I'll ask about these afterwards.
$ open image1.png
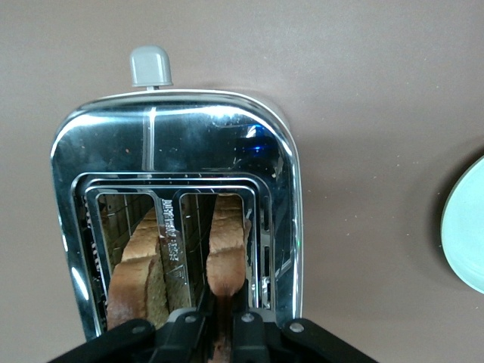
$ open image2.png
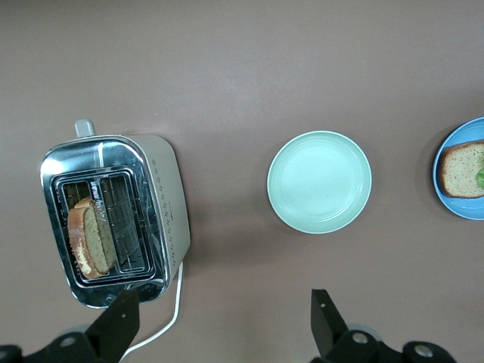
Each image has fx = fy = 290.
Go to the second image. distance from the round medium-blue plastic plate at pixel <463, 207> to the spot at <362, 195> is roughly twenty centimetres
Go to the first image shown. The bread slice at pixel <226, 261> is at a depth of fifteen centimetres.
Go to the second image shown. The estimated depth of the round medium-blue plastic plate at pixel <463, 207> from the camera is fifty-seven centimetres.
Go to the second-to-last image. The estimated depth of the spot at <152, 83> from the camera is twenty centimetres.
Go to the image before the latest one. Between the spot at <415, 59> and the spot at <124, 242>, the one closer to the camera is the spot at <124, 242>.
